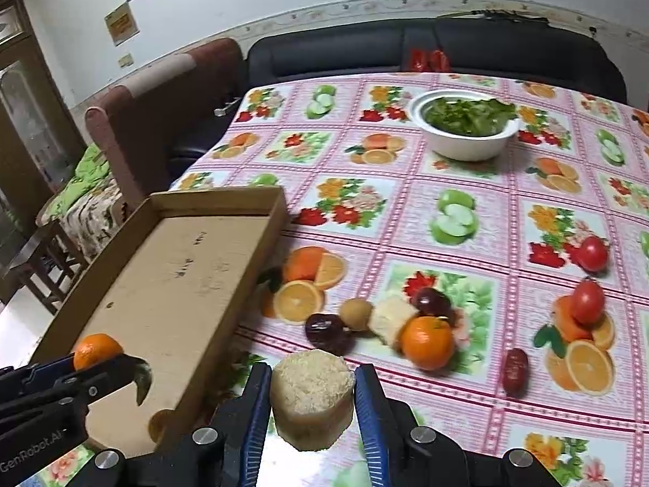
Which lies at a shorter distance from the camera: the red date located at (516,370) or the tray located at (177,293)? The red date.
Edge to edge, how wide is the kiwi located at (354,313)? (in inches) 0.9 inches.
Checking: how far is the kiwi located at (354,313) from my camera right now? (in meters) 0.237 meters.
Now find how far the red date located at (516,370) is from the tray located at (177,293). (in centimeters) 30.0 centimeters.
